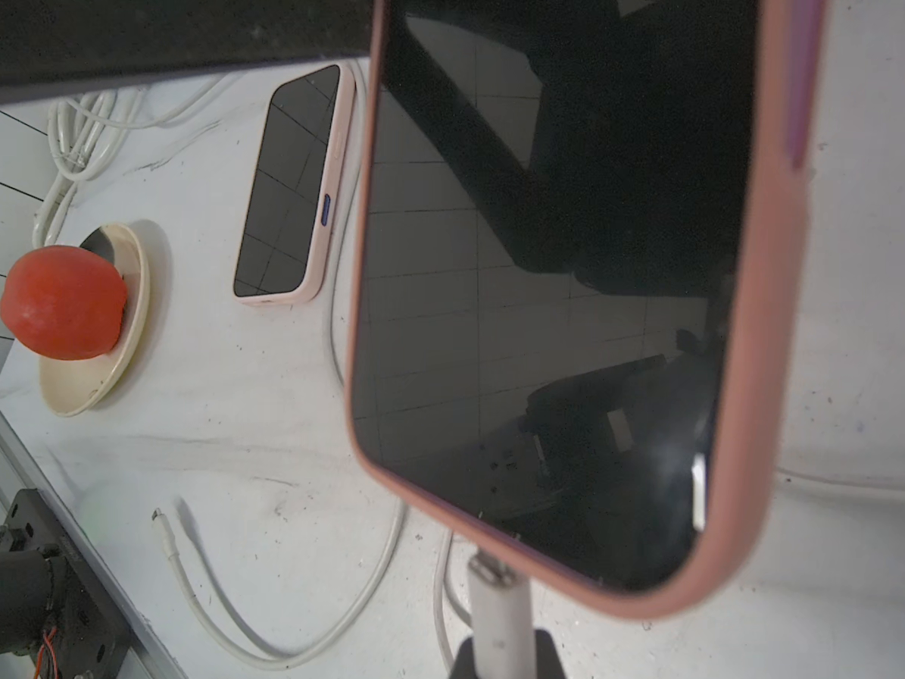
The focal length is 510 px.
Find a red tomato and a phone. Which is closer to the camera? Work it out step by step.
Red tomato: pixel (63, 300), depth ≈ 36.5 cm
Phone: pixel (624, 205), depth ≈ 7.1 cm
Comparison: 7.1 < 36.5
Closer: phone
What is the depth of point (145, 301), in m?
0.38
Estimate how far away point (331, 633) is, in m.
0.25
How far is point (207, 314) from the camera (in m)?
0.36
